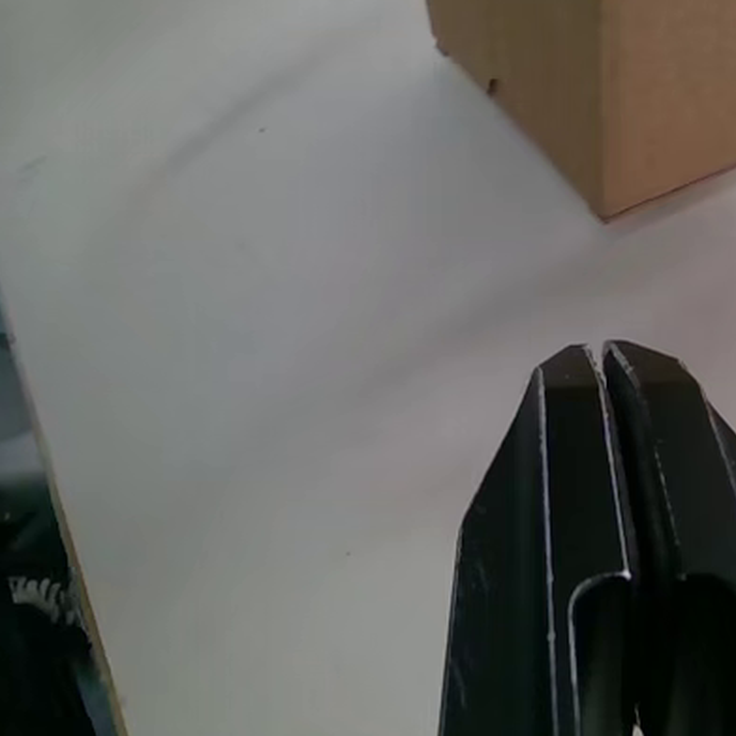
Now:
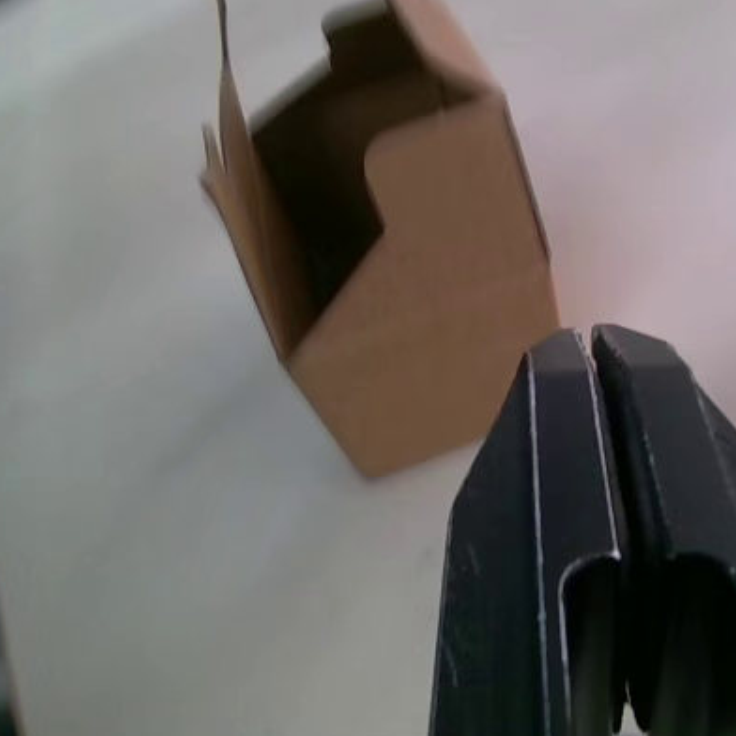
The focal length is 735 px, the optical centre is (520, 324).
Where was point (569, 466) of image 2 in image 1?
on the gripper
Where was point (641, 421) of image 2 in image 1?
on the gripper
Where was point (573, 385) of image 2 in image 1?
on the gripper
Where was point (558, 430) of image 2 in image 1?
on the gripper
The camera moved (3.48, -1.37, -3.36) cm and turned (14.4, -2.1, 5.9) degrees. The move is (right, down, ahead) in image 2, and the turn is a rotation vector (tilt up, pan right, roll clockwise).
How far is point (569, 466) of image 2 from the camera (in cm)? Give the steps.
Same point in image 1: it moves with the camera, so can't triangulate
Estimated depth ≈ 6.6 cm
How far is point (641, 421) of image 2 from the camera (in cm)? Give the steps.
Same point in image 1: it moves with the camera, so can't triangulate
Estimated depth ≈ 6.9 cm
